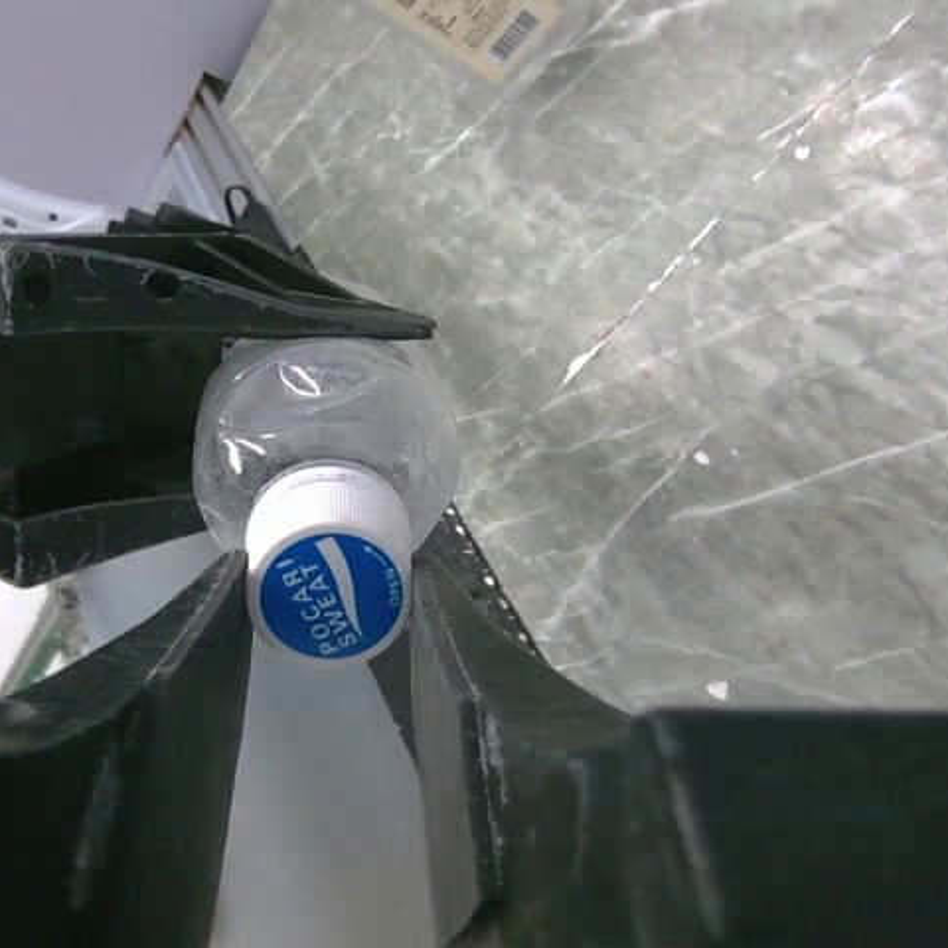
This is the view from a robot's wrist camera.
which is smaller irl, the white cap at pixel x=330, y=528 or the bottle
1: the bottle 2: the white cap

2: the white cap

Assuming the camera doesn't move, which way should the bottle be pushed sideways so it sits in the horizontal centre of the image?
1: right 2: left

1: right

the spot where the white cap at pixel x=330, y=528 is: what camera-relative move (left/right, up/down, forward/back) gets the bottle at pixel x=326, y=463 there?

right 2 mm, down 11 mm, back 26 mm

